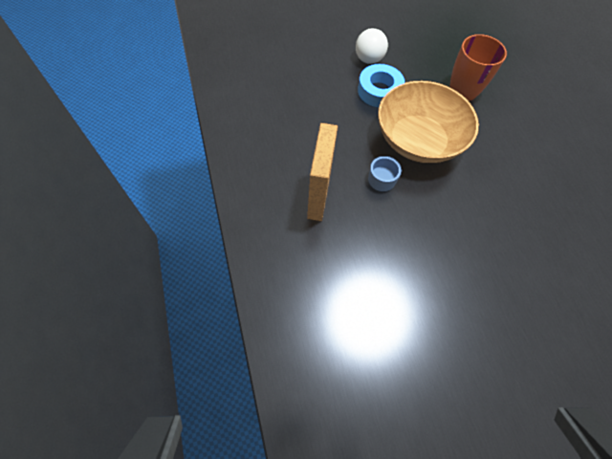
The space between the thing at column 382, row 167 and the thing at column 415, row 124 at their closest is 10 millimetres.
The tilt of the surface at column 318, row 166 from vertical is 90°.
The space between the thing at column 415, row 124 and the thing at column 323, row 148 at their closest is 67 millimetres.
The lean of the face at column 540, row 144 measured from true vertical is 90°.
